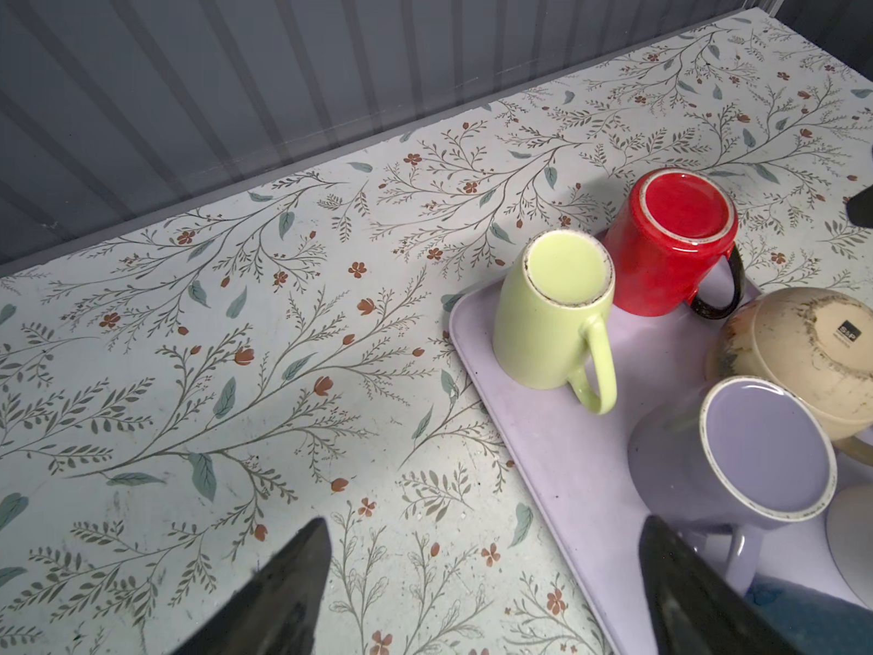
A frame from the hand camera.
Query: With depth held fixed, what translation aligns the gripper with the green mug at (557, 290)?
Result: Right 4.7cm / up 0.7cm
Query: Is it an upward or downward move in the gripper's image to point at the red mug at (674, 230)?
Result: Up
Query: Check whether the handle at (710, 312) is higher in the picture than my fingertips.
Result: Yes
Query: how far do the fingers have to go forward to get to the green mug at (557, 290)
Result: 14.6cm
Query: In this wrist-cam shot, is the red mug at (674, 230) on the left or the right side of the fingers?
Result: Right
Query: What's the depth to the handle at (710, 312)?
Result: 32.9cm
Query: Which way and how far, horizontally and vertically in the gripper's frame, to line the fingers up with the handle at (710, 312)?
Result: Right 20.7cm / down 4.9cm
